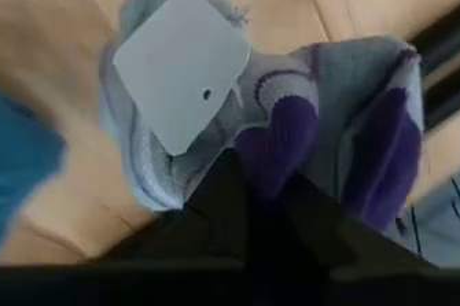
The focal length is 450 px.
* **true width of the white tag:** 3 cm
